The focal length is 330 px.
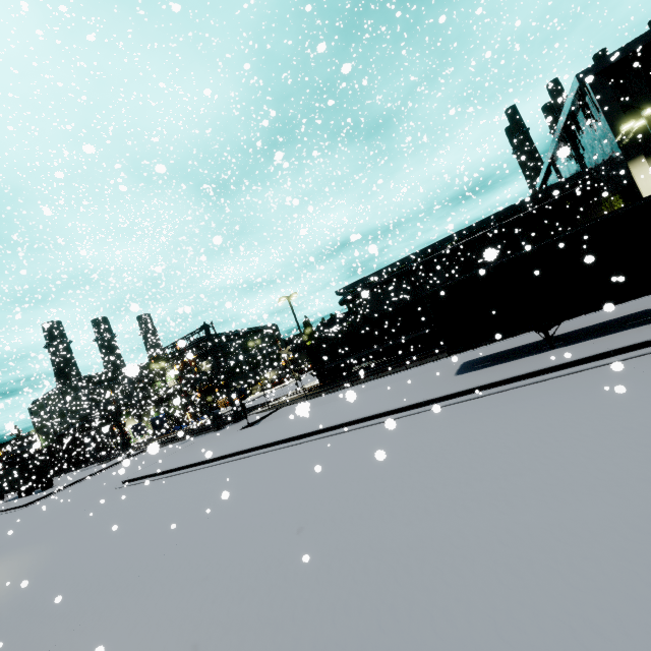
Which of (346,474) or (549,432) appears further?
(346,474)

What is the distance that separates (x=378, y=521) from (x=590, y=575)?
10.1 ft

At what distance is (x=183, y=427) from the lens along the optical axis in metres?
48.3

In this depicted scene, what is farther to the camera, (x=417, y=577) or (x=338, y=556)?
(x=338, y=556)

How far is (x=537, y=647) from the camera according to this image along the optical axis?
2.84 metres

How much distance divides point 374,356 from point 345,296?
19884 mm

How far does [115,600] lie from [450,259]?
4135 centimetres

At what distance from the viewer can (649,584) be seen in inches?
118

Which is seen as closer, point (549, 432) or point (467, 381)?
point (549, 432)

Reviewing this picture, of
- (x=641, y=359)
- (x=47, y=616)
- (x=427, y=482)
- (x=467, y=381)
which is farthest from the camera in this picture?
(x=467, y=381)

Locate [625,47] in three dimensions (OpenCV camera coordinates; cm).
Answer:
(2150, -1996, 2336)

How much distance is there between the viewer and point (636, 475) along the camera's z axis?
4.41 meters

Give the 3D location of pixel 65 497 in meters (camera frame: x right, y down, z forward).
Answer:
(-19.20, 12.74, 24.05)

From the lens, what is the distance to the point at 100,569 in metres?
8.30

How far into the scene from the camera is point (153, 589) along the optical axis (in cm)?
630

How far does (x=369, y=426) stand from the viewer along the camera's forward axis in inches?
464

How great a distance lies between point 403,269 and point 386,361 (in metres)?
17.0

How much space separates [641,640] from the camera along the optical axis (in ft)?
8.55

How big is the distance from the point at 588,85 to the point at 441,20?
28.9 meters

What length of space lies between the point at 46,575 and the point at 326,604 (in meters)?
10.2

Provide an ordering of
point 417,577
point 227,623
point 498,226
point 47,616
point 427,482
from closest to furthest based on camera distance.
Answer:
point 417,577
point 227,623
point 427,482
point 47,616
point 498,226

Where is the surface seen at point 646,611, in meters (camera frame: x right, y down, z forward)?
(2.75, 2.46, 2.79)

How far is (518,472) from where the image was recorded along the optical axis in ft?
18.1
